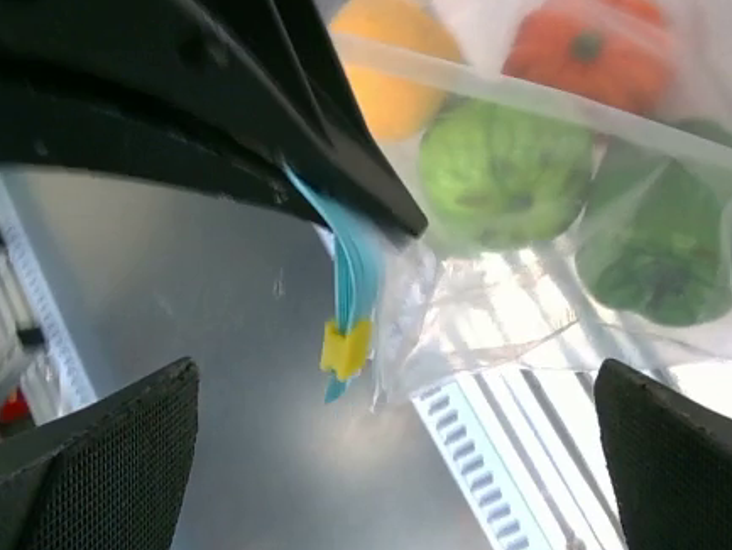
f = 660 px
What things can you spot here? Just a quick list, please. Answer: Clear bag, colourful produce-like items, yellow clip, blue strip, black gripper parts, grey surface
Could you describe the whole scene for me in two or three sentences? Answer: Dark gripper parts reach in from the top and the lower corners, over a smooth grey surface. Near the middle is a blue strip with a yellow clip at the neck of a clear plastic bag. The bag holds colourful rounded items that look like peppers or other produce, in green, orange and red-orange, and striped white and dark material shows beneath it.
Is the camera more than 200 millimetres away from the surface at [688, 217]? Answer yes or no. Answer: Yes
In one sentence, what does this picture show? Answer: It shows a close-up from a gripper's camera of a clear plastic bag of colourful produce-like items, with a blue strip and a yellow clip at its neck.
Is the point at [347, 346] more remote from the camera than the surface at [685, 60]? Answer yes or no. Answer: No
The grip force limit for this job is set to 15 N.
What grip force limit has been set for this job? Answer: 15 N
Estimate the real-world distance between the surface at [726, 170] and the point at [347, 346]. Answer: 246 millimetres
How far into the scene is the surface at [592, 83], counting from the camera? Answer: 353 millimetres
